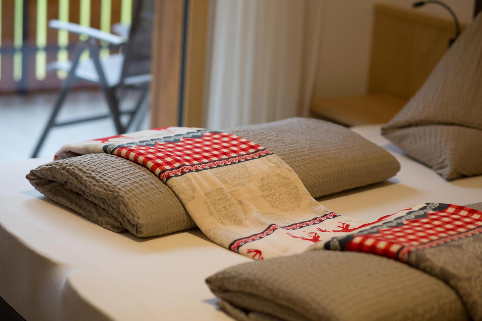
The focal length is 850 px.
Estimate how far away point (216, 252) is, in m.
1.801
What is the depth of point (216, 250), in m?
1.811
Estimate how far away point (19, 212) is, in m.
1.916
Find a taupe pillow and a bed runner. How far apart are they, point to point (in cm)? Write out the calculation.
Taupe pillow: at (165, 213), depth ≈ 183.5 cm
Bed runner: at (228, 187), depth ≈ 195.0 cm
Offset across the image ≈ 14.3 cm
Depth offset = 195.0 − 183.5 = 11.5 cm
Total distance = √(offset across the image² + depth offset²) = √(14.3² + 11.5²) = 18.4 cm
